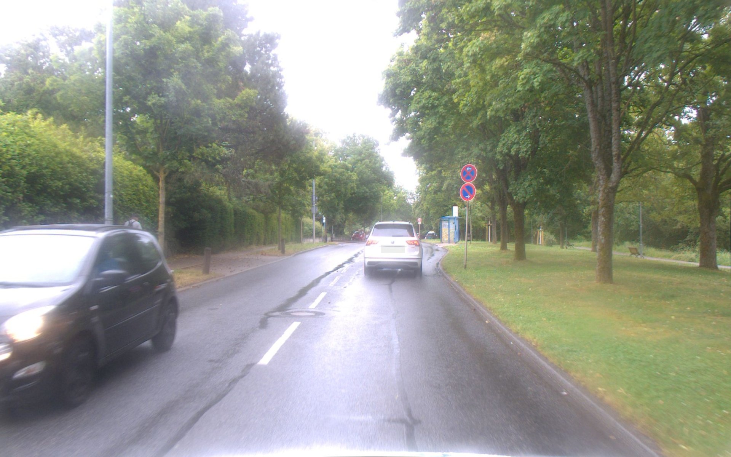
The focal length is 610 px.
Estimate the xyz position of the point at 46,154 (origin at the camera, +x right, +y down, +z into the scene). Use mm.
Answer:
(-7466, -1535, 14131)

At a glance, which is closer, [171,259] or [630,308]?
[171,259]

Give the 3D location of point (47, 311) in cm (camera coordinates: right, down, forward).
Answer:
(-284, 73, 540)

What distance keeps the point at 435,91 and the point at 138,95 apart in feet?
35.7

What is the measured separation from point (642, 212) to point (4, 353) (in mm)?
56884

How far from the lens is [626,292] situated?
1203 centimetres

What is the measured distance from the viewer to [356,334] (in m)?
8.57

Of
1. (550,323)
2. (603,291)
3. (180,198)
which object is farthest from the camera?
(180,198)

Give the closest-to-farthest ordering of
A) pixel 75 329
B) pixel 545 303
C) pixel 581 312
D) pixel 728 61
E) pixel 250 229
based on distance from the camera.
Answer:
pixel 75 329 < pixel 581 312 < pixel 545 303 < pixel 728 61 < pixel 250 229

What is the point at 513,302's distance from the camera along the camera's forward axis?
36.4 feet

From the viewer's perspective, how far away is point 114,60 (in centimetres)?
1304

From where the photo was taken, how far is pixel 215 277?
1727 cm

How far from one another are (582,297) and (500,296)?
5.06 feet

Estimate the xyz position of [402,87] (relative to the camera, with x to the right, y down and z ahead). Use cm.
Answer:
(114, -482, 2266)

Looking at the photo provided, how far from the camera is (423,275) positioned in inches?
723

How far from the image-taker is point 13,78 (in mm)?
23861

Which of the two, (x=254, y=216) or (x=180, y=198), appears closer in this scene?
(x=180, y=198)

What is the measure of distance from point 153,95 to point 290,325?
9229 mm

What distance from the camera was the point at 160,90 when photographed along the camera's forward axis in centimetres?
1537

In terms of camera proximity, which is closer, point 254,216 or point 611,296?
point 611,296

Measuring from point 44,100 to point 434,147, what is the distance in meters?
15.9

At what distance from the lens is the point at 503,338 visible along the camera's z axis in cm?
854

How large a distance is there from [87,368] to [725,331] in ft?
23.2
